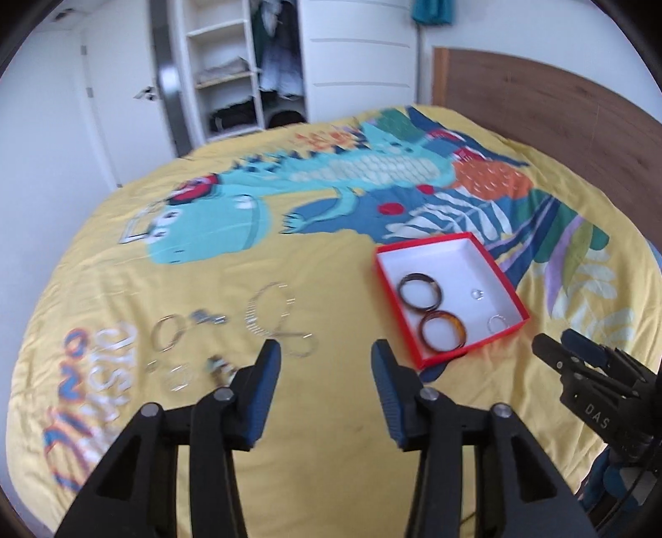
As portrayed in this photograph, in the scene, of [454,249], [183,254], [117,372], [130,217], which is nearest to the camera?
[117,372]

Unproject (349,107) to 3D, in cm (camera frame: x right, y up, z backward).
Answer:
(11.7, 98.6, -134.2)

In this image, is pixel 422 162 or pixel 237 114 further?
pixel 237 114

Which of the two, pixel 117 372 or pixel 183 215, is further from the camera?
pixel 183 215

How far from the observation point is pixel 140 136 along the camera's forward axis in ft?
4.272

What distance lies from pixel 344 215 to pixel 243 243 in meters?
0.219

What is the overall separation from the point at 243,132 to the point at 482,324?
1.577 m

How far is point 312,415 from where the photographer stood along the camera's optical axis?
270 millimetres

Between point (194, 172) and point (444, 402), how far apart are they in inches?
39.60

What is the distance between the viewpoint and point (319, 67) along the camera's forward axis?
112.6 centimetres

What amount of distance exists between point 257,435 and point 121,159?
7.858 feet

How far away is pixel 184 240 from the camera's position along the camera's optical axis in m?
0.519

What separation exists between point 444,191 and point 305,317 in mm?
491

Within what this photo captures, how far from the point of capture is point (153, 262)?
18.69 inches

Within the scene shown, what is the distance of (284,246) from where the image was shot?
47.9cm

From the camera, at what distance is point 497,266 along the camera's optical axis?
1.229 feet

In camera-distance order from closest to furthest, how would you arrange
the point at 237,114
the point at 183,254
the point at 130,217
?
the point at 183,254 → the point at 130,217 → the point at 237,114

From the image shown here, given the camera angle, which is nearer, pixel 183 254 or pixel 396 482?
pixel 396 482

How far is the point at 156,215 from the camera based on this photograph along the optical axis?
24.54 inches

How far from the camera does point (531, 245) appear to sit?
43.4 cm

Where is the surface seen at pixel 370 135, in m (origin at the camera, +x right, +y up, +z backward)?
(0.157, 0.533, -0.919)

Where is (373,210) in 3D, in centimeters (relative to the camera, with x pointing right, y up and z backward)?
(9.4, 12.8, -55.0)

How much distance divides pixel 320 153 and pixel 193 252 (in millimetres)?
541
